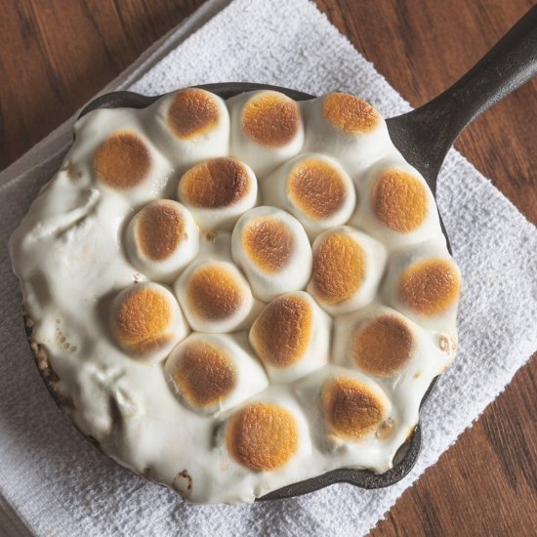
1. distance from camera to the melted marshmallow near column 271, row 343? Answer in a sentence.
The depth at the melted marshmallow near column 271, row 343 is 442 mm.
2. i need the depth for the toasted marshmallow near column 391, row 347
Answer in a sentence.
The z-distance from the camera to the toasted marshmallow near column 391, row 347 is 447 mm.
3. From where this photo was taken, how far away is the browned marshmallow top near column 283, row 330? Answer in a sentence.
The depth at the browned marshmallow top near column 283, row 330 is 441 mm.
4. If I'm looking through this camera, how far away is the spot at column 378, row 268? Answer in a sentence.
The distance between the lens and the spot at column 378, row 268 is 460 mm.
5. The melted marshmallow near column 271, row 343 from the browned marshmallow top near column 283, row 330, distance? Answer in a sentence.
The 3D distance between the melted marshmallow near column 271, row 343 and the browned marshmallow top near column 283, row 330 comes to 7 mm.
6. Tell me how far into the scene the spot at column 390, row 316 sits, measured from the camera. Answer in a sentence.
The spot at column 390, row 316 lies at roughly 450 mm from the camera.
7. Find the real distance, not the image one, between the spot at column 236, row 380 and the toasted marshmallow near column 391, row 347. Answer in a sentence.
From the spot at column 236, row 380 to the toasted marshmallow near column 391, row 347 it is 68 mm.
8. What is the depth value of the spot at column 236, row 380? Answer in a sentence.
From where the picture was taken, the spot at column 236, row 380 is about 437 mm away.
